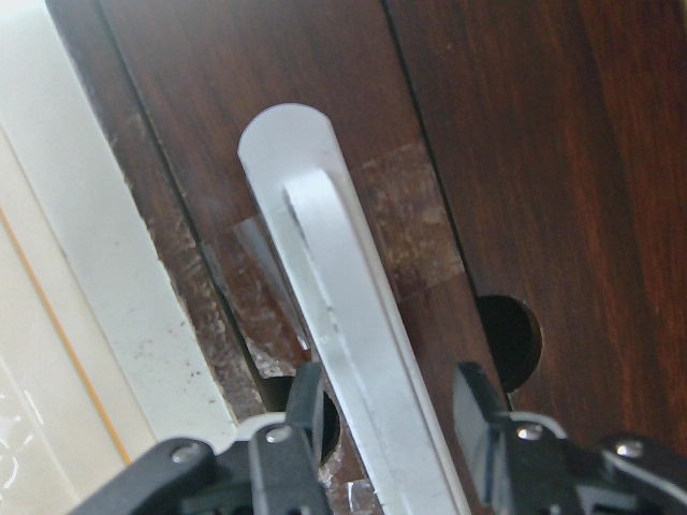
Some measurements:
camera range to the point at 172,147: 15 centimeters
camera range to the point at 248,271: 16 centimeters
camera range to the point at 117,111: 15 centimeters
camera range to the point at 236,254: 16 centimeters
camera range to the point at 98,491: 9 centimeters
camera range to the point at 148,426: 17 centimeters
